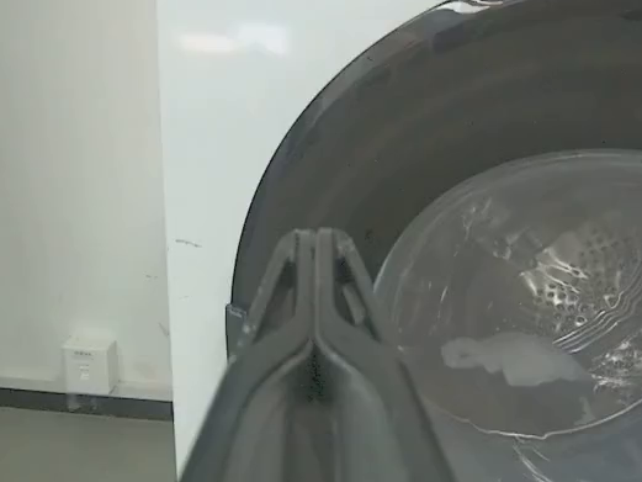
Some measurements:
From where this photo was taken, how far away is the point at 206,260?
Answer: 18.0 in
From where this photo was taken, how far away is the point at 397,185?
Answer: 14.8 in
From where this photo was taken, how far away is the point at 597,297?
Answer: 18.2 in
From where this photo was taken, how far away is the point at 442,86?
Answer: 12.6 in
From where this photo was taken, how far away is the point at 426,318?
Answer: 18.5 in
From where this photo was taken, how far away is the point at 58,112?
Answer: 39.3 in
